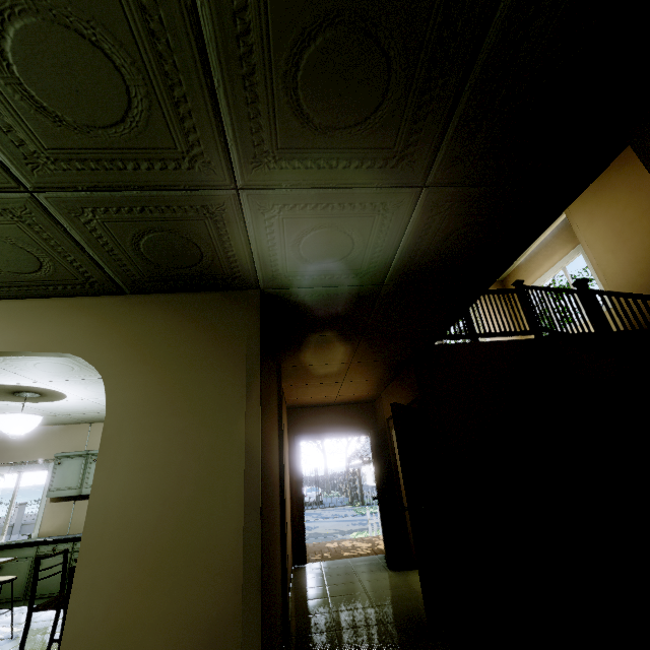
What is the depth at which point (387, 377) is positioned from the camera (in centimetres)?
537

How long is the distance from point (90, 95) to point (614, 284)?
684 cm

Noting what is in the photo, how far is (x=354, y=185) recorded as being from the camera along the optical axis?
1733 millimetres

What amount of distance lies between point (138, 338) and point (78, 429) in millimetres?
5938

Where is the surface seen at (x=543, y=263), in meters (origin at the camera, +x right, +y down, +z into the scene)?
(4.94, -1.39, 7.33)

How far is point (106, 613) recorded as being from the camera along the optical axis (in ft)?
5.60

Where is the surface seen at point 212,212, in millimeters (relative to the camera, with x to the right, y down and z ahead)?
(-629, -629, 1822)

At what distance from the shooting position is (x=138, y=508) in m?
1.92

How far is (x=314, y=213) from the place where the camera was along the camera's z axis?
1.90 meters

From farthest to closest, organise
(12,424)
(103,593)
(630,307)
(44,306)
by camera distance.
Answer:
(12,424), (630,307), (44,306), (103,593)

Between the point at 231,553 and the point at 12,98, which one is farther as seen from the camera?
the point at 231,553

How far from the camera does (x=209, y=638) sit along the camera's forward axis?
1690mm

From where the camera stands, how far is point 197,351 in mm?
2344

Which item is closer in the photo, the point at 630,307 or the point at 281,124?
the point at 281,124

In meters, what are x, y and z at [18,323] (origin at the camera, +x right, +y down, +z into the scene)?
(-2.22, -0.01, 2.35)

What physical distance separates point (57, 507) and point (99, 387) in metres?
3.40

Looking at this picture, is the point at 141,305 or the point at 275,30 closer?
the point at 275,30

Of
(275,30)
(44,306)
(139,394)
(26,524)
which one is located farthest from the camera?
(26,524)

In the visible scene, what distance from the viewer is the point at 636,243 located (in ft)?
16.0

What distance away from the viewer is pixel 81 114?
4.25ft

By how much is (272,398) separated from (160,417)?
127cm

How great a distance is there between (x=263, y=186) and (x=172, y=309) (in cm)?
130

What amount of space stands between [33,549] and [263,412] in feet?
19.7
